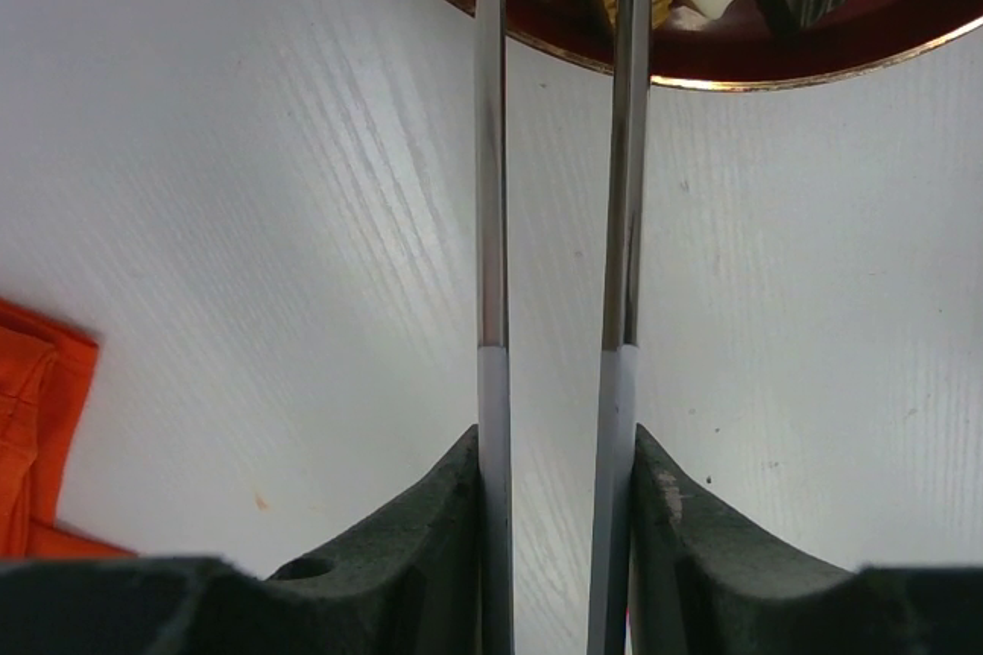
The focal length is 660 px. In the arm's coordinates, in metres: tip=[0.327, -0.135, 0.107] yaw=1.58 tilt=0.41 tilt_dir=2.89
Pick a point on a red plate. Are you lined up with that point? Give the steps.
Red plate: pixel (903, 18)
Going straight down, the gripper lands at: (529, 273)
Gap right in the picture ≈ 0.113 m
Gap up in the picture ≈ 0.082 m
Picture right, in the arm's axes = (cos(yaw), sin(yaw)) = (cos(1.58), sin(1.58)) = (-0.009, 1.000)
Picture up, in the arm's axes = (-sin(yaw), cos(yaw)) = (-1.000, -0.009)
Move = gap right × picture right + gap up × picture up = 0.113 × (-0.009, 1.000) + 0.082 × (-1.000, -0.009) = (-0.083, 0.112) m
New position = tip + move = (0.327, -0.135) + (-0.083, 0.112) = (0.244, -0.023) m
Distance to move = √((-0.083)² + 0.112²) = 0.139 m
Lined up (within 0.02 m)? 0.139 ≥ 0.02, so no
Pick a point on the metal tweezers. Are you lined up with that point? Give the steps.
Metal tweezers: pixel (616, 411)
Going straight down, the gripper lands at: (529, 273)
Gap right in the picture ≈ 0.007 m
Gap up in the picture ≈ 0.026 m (measured in the arm's xy plane; from this camera angle, the point appears below the landing spot)
Picture right, in the arm's axes = (cos(yaw), sin(yaw)) = (cos(1.58), sin(1.58)) = (-0.009, 1.000)
Picture up, in the arm's axes = (-sin(yaw), cos(yaw)) = (-1.000, -0.009)
Move = gap right × picture right + gap up × picture up = 0.007 × (-0.009, 1.000) + 0.026 × (-1.000, -0.009) = (-0.026, 0.007) m
New position = tip + move = (0.327, -0.135) + (-0.026, 0.007) = (0.301, -0.128) m
Distance to move = √((-0.026)² + 0.007²) = 0.027 m
Lined up (within 0.02 m)? 0.027 ≥ 0.02, so no
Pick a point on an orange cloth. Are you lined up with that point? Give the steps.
Orange cloth: pixel (3, 362)
Going straight down, the gripper lands at: (529, 273)
Gap right in the picture ≈ -0.167 m
Gap up in the picture ≈ -0.011 m
Picture right, in the arm's axes = (cos(yaw), sin(yaw)) = (cos(1.58), sin(1.58)) = (-0.009, 1.000)
Picture up, in the arm's axes = (-sin(yaw), cos(yaw)) = (-1.000, -0.009)
Move = gap right × picture right + gap up × picture up = -0.167 × (-0.009, 1.000) + (-0.011) × (-1.000, -0.009) = (0.013, -0.167) m
New position = tip + move = (0.327, -0.135) + (0.013, -0.167) = (0.340, -0.302) m
Distance to move = √(0.013² + (-0.167)²) = 0.168 m
Lined up (within 0.02 m)? 0.168 ≥ 0.02, so no
